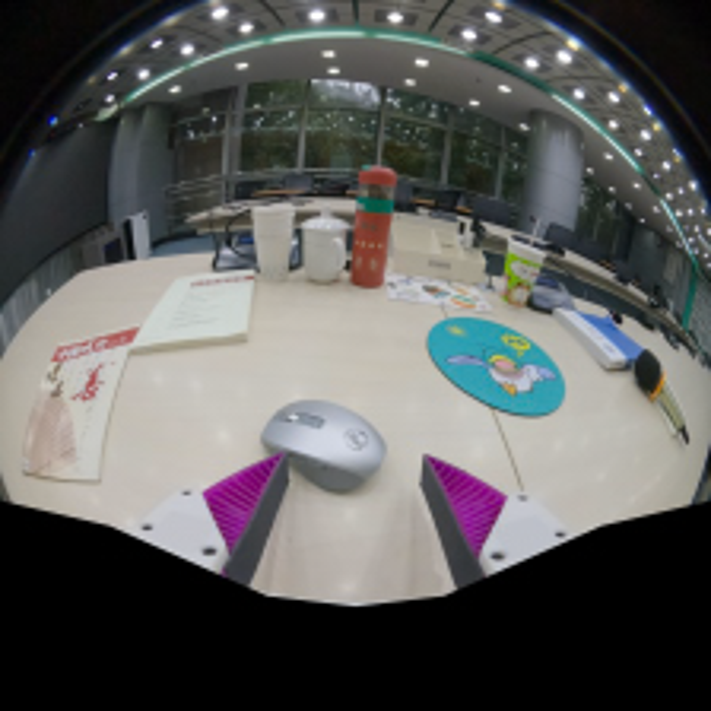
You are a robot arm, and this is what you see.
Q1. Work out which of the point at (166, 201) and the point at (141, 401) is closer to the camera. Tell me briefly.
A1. That's the point at (141, 401).

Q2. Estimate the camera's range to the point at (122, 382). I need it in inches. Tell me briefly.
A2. Depth: 9.7 in.

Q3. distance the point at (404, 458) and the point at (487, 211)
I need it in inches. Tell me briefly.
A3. 139.6 in or so.

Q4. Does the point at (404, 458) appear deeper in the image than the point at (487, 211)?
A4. No.

